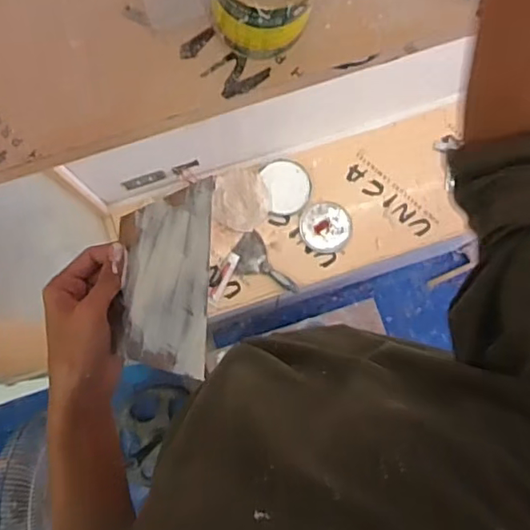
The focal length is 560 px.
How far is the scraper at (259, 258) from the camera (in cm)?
165.3
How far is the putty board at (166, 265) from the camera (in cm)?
42.2
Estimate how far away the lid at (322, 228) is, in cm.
165.9
